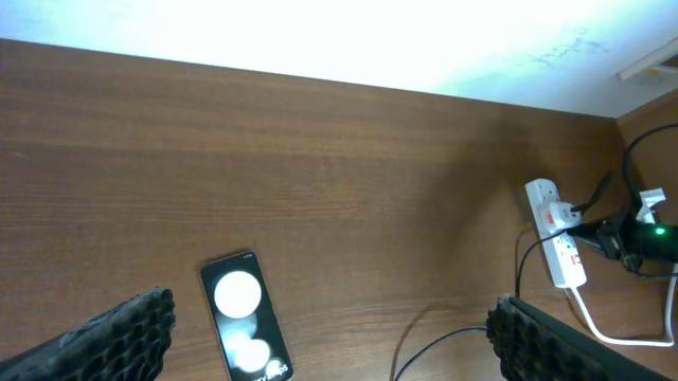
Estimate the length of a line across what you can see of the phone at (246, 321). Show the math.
True size ≈ 7.0 cm
Endpoints: (217, 330), (274, 313)
Apparent size = √((274 − 217)² + (330 − 313)²) = 59 px
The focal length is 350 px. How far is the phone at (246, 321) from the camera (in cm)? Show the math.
Depth = focal length × true size ÷ apparent size = 350 × 7.0 ÷ 59 = 41.5 cm
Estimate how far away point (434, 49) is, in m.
0.574
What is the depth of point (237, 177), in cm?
49.2
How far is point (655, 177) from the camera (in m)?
0.847
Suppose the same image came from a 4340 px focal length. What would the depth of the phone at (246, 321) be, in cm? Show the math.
Depth = focal length × true size ÷ apparent size = 4340 × 7.0 ÷ 59 = 514.9 cm
